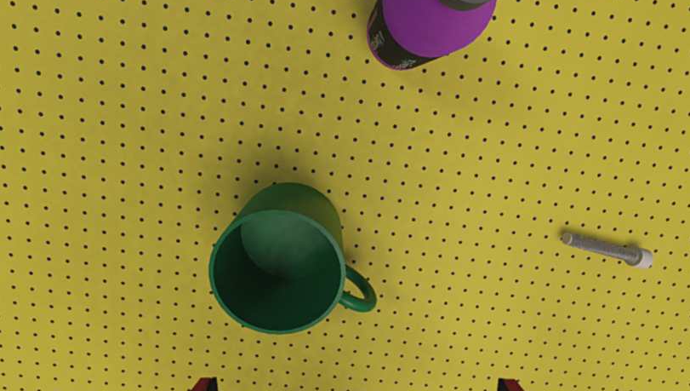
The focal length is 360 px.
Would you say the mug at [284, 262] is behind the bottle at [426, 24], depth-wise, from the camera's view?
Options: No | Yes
Yes
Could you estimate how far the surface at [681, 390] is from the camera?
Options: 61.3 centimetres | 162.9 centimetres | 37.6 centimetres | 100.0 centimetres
37.6 centimetres
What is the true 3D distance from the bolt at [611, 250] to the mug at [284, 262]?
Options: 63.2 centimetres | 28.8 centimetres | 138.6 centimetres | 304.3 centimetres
28.8 centimetres
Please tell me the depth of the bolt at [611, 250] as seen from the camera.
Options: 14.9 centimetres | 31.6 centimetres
31.6 centimetres
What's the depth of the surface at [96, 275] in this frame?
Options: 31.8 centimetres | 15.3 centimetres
31.8 centimetres
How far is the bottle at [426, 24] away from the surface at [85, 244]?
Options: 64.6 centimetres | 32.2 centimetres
32.2 centimetres
